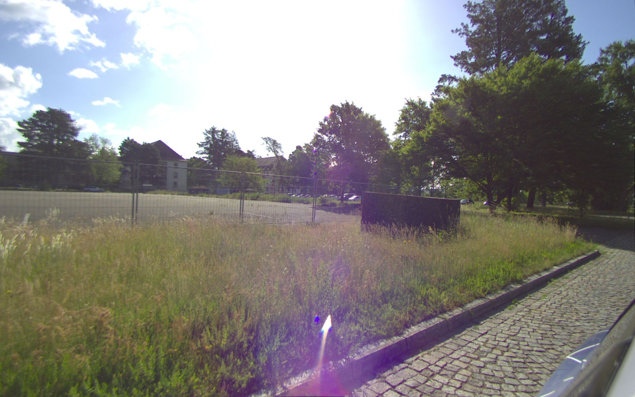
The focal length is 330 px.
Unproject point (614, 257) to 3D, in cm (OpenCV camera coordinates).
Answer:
(849, 170, 924)

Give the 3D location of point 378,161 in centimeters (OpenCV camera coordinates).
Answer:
(673, -331, 3402)

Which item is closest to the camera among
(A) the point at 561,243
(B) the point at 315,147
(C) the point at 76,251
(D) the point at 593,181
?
(C) the point at 76,251

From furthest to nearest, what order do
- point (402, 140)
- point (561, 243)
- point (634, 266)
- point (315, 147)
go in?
point (315, 147) > point (402, 140) > point (561, 243) > point (634, 266)

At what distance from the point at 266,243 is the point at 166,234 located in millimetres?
2201

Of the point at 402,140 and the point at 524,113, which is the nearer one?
the point at 524,113

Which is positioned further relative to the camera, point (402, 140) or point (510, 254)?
point (402, 140)

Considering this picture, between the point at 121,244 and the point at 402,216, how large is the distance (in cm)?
608

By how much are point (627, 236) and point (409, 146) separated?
13.6 m

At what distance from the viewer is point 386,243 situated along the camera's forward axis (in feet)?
20.5

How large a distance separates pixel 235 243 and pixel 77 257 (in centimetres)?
242

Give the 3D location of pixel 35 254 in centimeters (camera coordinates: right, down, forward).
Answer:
(-406, 85, 479)

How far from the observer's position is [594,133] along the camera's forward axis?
19143 millimetres

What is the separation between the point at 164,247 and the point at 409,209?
5.72 meters

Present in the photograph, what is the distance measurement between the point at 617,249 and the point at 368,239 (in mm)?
10106

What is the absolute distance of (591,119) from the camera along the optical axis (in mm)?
19784

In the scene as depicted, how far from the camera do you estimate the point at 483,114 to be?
22.9 m

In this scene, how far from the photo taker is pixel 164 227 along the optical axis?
637cm

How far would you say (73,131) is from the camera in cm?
7738

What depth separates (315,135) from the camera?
38.6 m

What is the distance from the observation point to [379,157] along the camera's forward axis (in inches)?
1165

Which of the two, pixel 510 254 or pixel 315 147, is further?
pixel 315 147

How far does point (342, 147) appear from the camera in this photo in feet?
114
